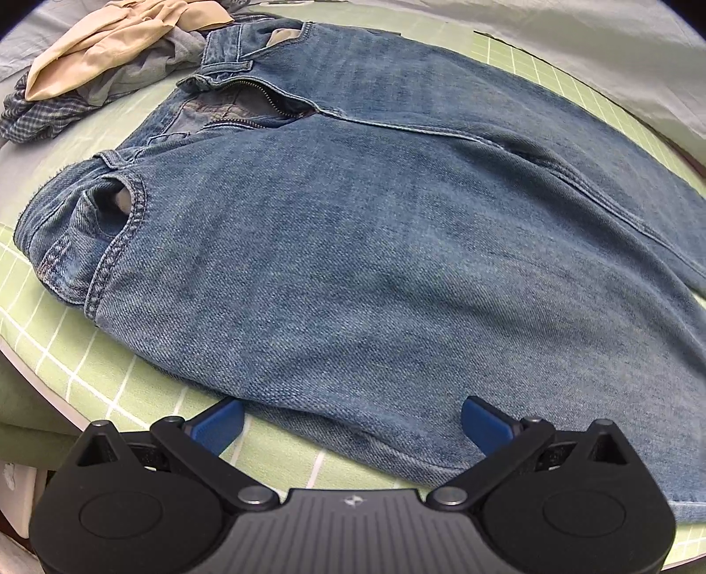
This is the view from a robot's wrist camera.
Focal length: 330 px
Depth estimate for the surface at <417, 281>, please. No need to be exact. Tell me briefly. Answer: About 15 cm from the camera.
Distance to the surface at <384, 177> exceeds distance to the surface at <370, 348> by how much? No need to be exact. Tell me briefly. Answer: Close to 3 cm.
whats closer to the camera the surface at <167, 281> or the surface at <315, 204>
Answer in a sentence. Answer: The surface at <167, 281> is nearer the lens.
What's the depth to the surface at <609, 386>? No need to be exact. Tell me briefly. Answer: 15 cm from the camera.
what depth is the surface at <273, 240> at
No need to be exact. Answer in a sentence. Answer: The camera is 15 cm from the surface at <273, 240>.
Give an estimate of the distance between the surface at <315, 204> and the surface at <370, 348>. No need to be exact. Tell me briefly. Answer: Best guess: 8 cm.
